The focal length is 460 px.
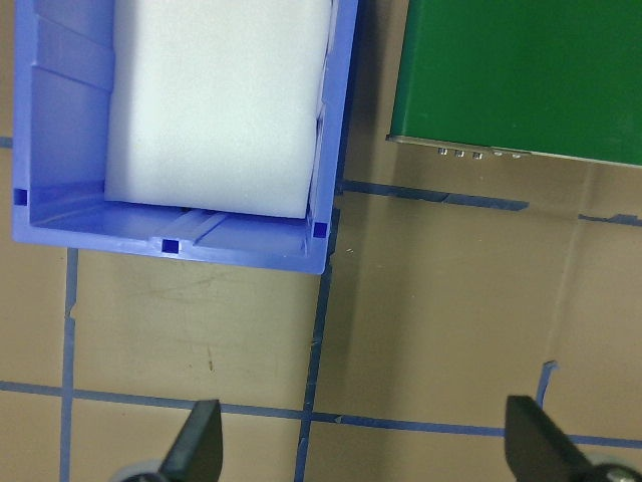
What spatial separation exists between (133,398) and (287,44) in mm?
369

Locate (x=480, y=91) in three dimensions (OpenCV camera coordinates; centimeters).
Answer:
(12.0, -11.5, 35.6)

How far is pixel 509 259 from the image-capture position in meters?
0.451

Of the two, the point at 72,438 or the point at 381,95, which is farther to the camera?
the point at 72,438

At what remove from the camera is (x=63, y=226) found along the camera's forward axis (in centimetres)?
30.8

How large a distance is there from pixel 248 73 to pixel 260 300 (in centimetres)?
20.8

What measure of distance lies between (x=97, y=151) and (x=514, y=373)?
1.447 feet

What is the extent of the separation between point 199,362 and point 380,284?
0.196 metres

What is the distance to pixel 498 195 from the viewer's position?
43.9 cm

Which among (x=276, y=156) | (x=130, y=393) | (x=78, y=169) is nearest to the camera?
(x=78, y=169)

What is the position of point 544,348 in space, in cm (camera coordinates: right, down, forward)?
(22.2, 10.9, 46.9)

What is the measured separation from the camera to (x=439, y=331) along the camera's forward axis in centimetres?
46.3

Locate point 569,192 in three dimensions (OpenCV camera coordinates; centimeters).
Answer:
(23.2, -4.7, 44.0)

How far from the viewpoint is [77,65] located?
32.9 centimetres

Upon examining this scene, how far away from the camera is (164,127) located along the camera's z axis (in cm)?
39.0

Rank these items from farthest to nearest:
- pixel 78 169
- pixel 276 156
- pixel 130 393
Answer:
pixel 130 393 → pixel 276 156 → pixel 78 169

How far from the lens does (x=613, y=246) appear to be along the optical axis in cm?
45.1

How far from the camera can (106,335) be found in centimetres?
45.5

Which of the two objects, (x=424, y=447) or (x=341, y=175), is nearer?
(x=341, y=175)

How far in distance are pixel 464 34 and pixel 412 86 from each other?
54 mm

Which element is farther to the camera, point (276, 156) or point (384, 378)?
point (384, 378)

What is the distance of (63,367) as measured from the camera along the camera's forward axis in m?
0.460

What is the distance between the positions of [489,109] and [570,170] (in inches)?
5.28
